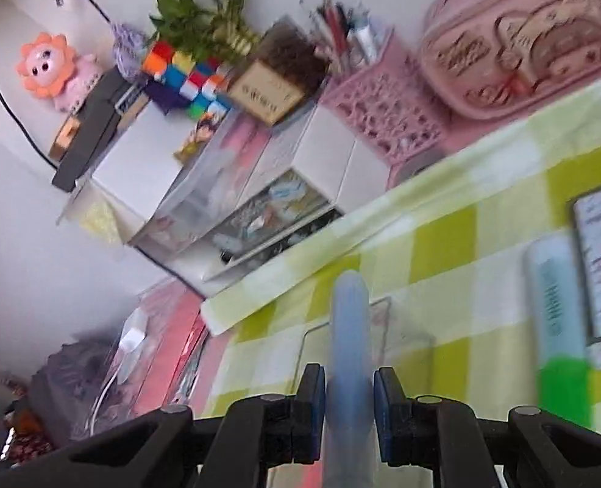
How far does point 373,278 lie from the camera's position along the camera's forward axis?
352 millimetres

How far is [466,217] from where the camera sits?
30.8cm

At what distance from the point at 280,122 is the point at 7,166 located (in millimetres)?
583

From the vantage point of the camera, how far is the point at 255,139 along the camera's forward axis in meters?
0.442

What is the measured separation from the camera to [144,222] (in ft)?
1.323

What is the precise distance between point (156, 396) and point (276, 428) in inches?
25.39

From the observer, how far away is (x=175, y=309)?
0.740m

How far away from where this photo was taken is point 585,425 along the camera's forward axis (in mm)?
147

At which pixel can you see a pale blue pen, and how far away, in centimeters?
(350, 336), 15.3 centimeters

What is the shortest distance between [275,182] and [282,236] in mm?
63

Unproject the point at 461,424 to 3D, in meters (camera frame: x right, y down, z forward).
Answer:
(0.031, 0.035, 0.080)

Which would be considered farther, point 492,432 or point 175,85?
point 175,85

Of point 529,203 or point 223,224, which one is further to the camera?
point 223,224

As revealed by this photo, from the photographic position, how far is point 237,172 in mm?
419

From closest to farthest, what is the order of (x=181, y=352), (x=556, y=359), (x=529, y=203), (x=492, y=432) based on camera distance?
(x=492, y=432)
(x=556, y=359)
(x=529, y=203)
(x=181, y=352)

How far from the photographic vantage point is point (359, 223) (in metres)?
0.356

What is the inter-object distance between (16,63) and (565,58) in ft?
1.854

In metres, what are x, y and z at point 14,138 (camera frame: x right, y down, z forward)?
(-0.326, -0.122, 0.431)

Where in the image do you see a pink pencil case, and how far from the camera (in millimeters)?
(556, 37), 264 millimeters
